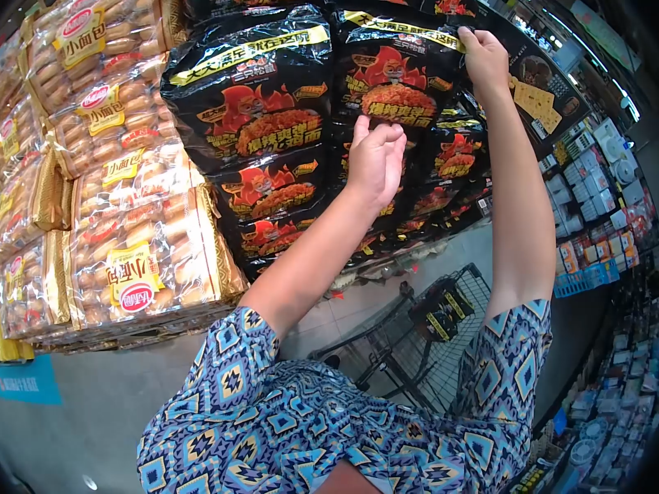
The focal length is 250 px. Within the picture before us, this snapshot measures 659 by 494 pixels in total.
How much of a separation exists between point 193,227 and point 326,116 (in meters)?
0.256

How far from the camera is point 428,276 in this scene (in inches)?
72.23

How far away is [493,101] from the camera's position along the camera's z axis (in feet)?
0.758

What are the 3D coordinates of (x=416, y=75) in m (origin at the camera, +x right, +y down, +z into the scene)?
(0.124, -0.237, 0.278)

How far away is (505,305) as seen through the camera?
9.39 inches

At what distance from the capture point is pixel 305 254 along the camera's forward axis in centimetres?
32.1

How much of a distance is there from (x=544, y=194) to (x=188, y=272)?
0.498 metres

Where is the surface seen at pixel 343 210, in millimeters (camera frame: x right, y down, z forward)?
(17, -45, 311)

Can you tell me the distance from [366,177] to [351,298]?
4.580 ft

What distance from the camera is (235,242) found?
1.629 feet

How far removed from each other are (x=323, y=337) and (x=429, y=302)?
683 millimetres

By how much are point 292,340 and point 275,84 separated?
1.373 metres

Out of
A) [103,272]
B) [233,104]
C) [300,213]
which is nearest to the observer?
[233,104]

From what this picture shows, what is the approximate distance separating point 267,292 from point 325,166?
0.230 meters

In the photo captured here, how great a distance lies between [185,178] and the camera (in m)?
0.436

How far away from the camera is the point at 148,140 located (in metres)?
0.378

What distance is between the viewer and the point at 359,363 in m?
1.512

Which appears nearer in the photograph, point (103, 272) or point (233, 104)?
point (233, 104)

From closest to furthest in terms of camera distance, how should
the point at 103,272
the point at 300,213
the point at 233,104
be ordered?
the point at 233,104
the point at 103,272
the point at 300,213

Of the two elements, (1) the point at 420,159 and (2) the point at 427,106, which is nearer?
(2) the point at 427,106

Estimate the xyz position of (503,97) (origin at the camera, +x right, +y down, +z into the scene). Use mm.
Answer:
(221, -186, 219)

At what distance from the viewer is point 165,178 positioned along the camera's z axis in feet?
1.303
